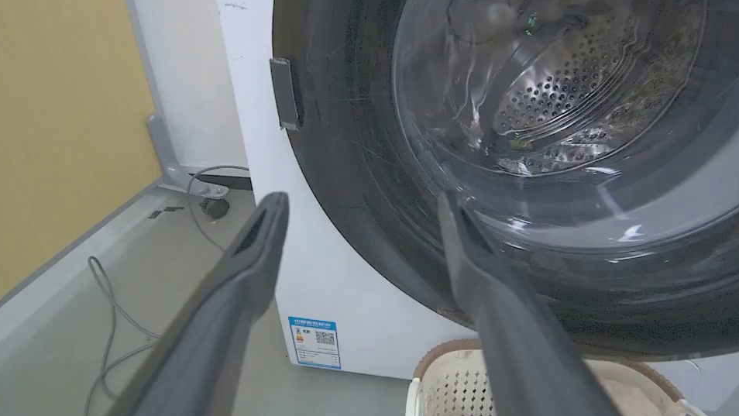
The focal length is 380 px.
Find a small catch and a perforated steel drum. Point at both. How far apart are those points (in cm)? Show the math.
Small catch: pixel (283, 93), depth ≈ 32.3 cm
Perforated steel drum: pixel (561, 88), depth ≈ 36.6 cm
Gap across the image ≈ 25.9 cm
Depth gap = 36.6 - 32.3 = 4.3 cm
Distance = √(gap across the image² + depth gap²) = √(25.9² + 4.3²) = 26.3 cm
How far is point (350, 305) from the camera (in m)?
0.494
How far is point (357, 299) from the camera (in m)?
0.485
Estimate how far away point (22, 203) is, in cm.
69.3
